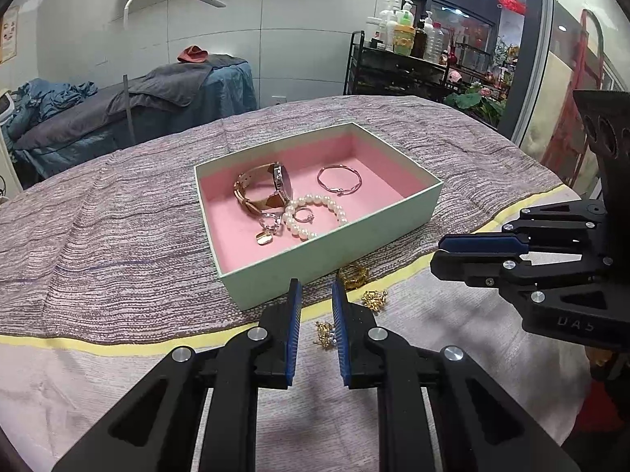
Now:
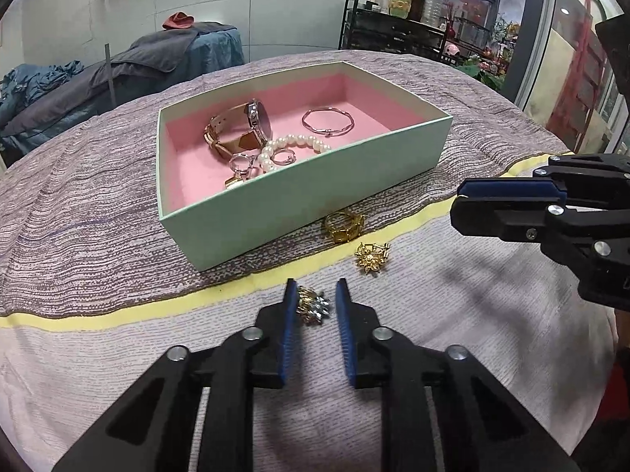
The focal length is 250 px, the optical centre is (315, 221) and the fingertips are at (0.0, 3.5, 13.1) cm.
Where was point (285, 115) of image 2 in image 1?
[303, 172]
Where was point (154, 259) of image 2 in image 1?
[200, 299]
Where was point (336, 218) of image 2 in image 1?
[347, 269]
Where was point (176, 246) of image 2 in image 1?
[218, 289]
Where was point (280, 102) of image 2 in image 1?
[298, 160]
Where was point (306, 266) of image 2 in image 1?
[325, 308]
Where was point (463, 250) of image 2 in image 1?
[446, 293]
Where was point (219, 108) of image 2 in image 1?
[246, 166]
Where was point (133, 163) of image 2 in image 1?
[167, 209]
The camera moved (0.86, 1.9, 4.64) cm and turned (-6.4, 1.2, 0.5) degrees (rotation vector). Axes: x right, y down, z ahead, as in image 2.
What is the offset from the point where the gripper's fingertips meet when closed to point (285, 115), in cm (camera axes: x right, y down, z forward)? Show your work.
Match in image 1: (303, 172)
Lens distortion: too large to triangulate
Depth by eye: about 24.3 cm
Right of the camera: about -3.0 cm
Down from the camera: about -11.0 cm
Offset = (right, down, depth) - fingertips = (-3.0, -11.0, 24.3) - (0.0, 3.5, 13.1) = (-3.0, -14.5, 11.2) cm
Between the fingers? no
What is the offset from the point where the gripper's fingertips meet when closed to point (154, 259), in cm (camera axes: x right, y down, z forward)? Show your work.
Match in image 1: (200, 299)
Lens distortion: too large to triangulate
Depth by eye: about 13.8 cm
Right of the camera: about -10.5 cm
Down from the camera: about 2.5 cm
Offset = (right, down, depth) - fingertips = (-10.5, 2.5, 13.8) - (0.0, 3.5, 13.1) = (-10.5, -1.0, 0.7) cm
Between the fingers? no
